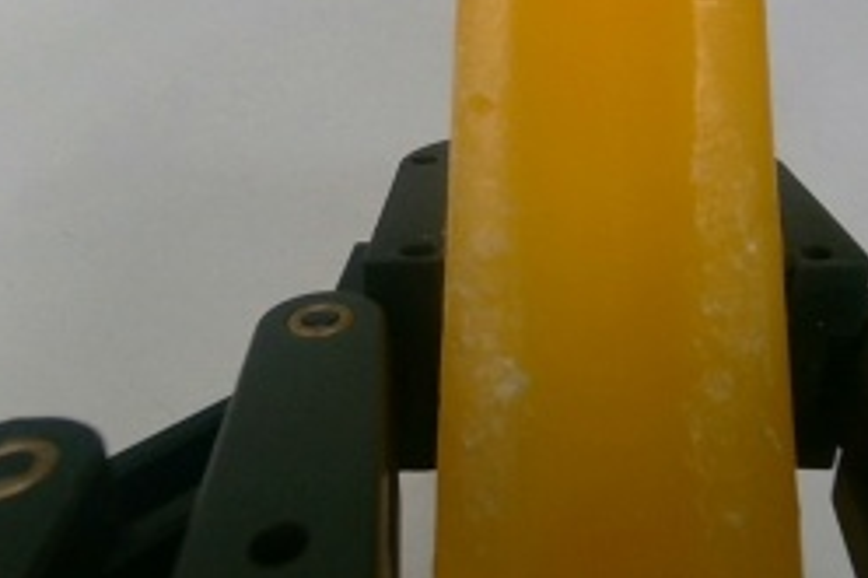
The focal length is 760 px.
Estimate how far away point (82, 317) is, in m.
0.173
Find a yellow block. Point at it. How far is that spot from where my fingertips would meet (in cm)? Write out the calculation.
Where the fingertips would meet: pixel (569, 188), depth ≈ 10.8 cm
Yellow block: pixel (614, 436), depth ≈ 6.9 cm
Ahead = object depth - fingertip depth = 6.9 - 10.8 = -3.9 cm
Right of the fingertips ≈ 0.2 cm
Down from the fingertips ≈ 2.4 cm
Straight-line distance = √(ahead² + right² + down²) = √((-3.9)² + 0.2² + 2.4²) = 4.6 cm
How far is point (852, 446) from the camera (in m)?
0.081
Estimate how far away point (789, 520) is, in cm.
6.7
